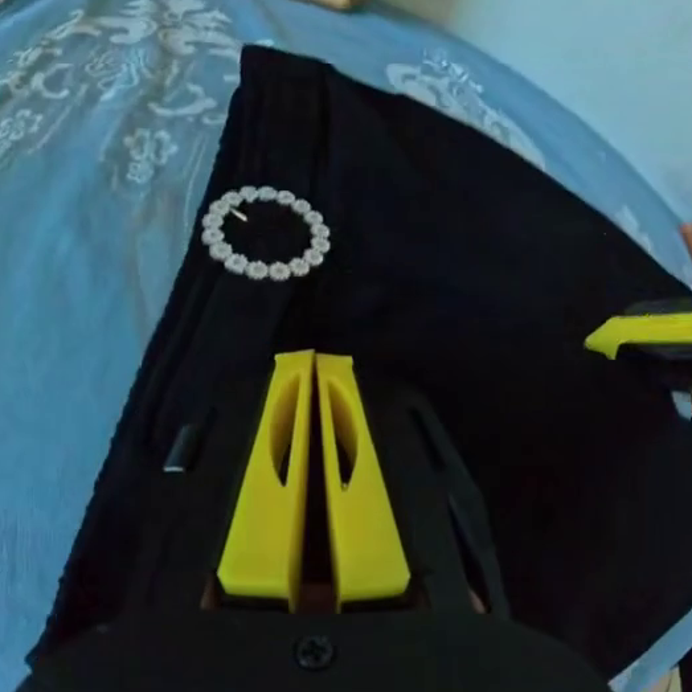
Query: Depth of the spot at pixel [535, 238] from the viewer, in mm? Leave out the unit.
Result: 342
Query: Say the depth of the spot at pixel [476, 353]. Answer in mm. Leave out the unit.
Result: 241
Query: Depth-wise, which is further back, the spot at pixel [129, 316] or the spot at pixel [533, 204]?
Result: spot at pixel [533, 204]
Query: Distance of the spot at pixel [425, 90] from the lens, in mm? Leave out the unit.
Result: 407
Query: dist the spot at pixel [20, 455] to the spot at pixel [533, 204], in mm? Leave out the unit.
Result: 485
